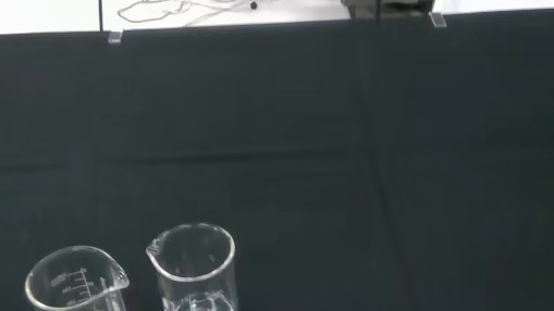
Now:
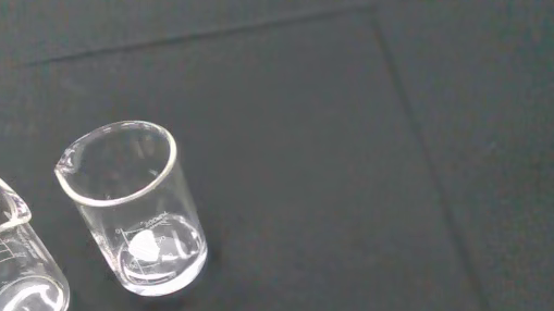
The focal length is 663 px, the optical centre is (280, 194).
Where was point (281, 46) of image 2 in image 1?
[301, 171]
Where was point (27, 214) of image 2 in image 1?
[126, 282]
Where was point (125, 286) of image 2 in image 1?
out of view
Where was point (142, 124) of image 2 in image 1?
[212, 226]
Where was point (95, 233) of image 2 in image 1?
[164, 298]
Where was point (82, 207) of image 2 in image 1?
[165, 281]
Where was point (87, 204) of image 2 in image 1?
[170, 280]
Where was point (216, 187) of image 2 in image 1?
[246, 275]
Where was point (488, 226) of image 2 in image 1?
out of view
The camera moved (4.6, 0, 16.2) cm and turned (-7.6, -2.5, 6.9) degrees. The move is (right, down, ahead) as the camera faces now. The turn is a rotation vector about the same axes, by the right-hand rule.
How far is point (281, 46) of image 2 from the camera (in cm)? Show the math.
Match in image 1: (301, 171)
Lens distortion: small
Corrected for the turn = (301, 171) rotated by (7.6, 2.5, -6.9) degrees = (322, 78)
Disparity in x = 322 - 281 = 41 px
Pixels from centre = 322 - 280 = 42 px
Depth = (focal length * move right - pixels from centre * move ahead) / disparity = (663 * 4.6 - 42 * 16.2) / 41 = (3049.8 - 680.4) / 41 = 2369.4 / 41 = 57.8 cm
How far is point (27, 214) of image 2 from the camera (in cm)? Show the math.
Match in image 1: (126, 282)
Lens distortion: small
Corrected for the turn = (126, 282) rotated by (7.6, 2.5, -6.9) degrees = (164, 209)
Disparity in x = 164 - 27 = 137 px
Pixels from centre = 164 - 280 = -116 px
Depth = (focal length * move right - pixels from centre * move ahead) / disparity = (663 * 4.6 - (-116) * 16.2) / 137 = (3049.8 - (-1879.2)) / 137 = 4929 / 137 = 36.0 cm
